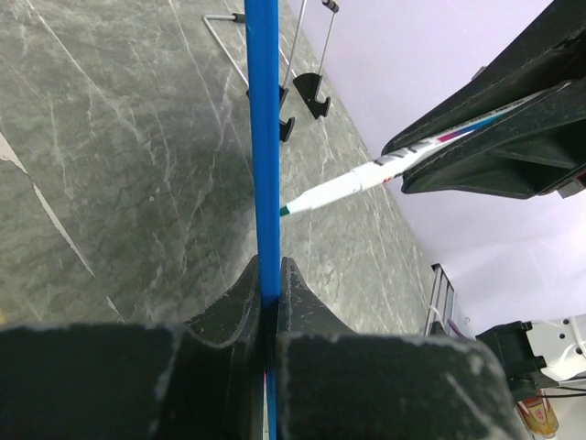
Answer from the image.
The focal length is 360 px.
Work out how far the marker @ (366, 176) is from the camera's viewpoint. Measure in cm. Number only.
13.7

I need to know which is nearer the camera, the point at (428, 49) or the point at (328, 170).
point at (328, 170)

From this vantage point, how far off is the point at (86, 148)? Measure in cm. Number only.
24.2

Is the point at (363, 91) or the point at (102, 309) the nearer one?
point at (102, 309)

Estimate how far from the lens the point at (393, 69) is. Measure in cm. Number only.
68.2

